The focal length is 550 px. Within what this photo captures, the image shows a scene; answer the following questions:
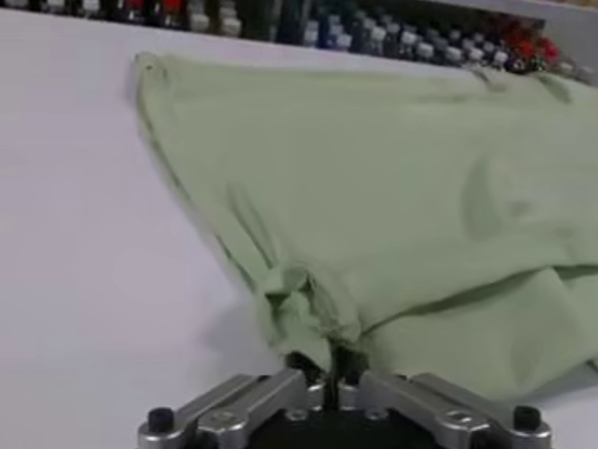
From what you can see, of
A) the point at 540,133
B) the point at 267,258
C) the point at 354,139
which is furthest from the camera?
the point at 540,133

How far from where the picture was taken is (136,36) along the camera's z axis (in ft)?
1.51

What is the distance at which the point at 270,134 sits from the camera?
37.1 centimetres

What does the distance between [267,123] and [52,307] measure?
203 mm

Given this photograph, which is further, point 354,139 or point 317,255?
point 354,139

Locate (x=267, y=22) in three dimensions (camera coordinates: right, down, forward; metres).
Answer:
(-0.066, -0.416, 1.140)

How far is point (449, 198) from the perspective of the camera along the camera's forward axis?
1.220ft

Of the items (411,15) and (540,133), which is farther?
(411,15)

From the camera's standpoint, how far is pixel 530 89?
0.58 meters

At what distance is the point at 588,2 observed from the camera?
139.3 cm

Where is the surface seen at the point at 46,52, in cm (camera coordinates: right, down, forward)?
(-18.5, -12.5, 40.0)

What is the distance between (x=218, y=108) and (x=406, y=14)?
127.9 centimetres

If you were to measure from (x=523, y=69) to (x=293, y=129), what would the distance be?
126.5 cm

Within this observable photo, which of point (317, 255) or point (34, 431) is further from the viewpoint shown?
point (317, 255)

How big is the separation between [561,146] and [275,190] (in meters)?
0.28

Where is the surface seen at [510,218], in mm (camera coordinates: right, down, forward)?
(135, -4, 354)

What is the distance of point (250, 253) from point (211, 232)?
26 millimetres

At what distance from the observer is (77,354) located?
21.4cm

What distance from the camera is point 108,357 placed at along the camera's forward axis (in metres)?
0.22

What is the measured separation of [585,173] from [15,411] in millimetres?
421

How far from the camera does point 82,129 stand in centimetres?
33.6

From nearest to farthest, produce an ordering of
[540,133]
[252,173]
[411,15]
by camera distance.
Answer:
[252,173], [540,133], [411,15]

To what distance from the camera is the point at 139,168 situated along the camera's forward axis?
1.049ft
